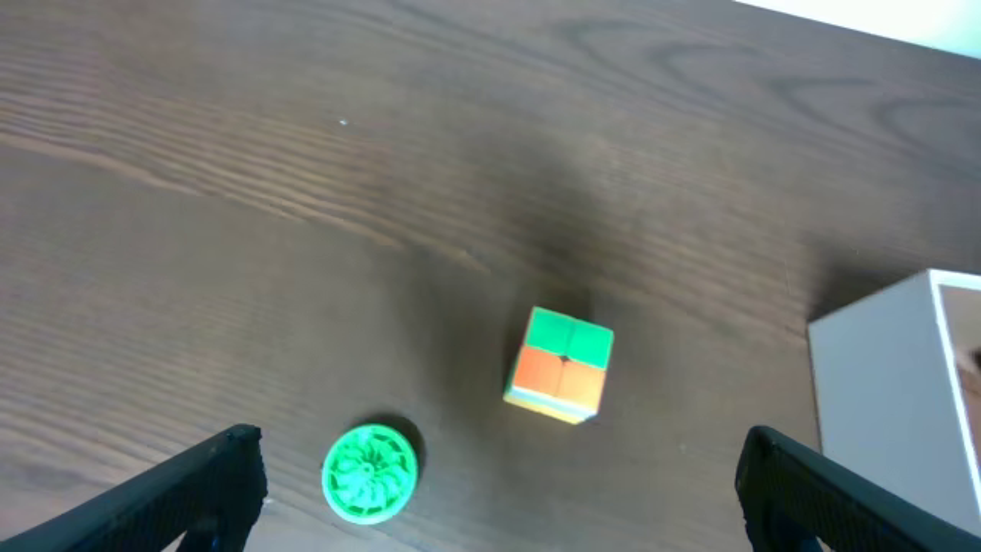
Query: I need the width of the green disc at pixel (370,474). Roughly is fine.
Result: Approx. 5 cm.
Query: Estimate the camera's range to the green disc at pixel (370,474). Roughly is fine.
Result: Approx. 27 cm.
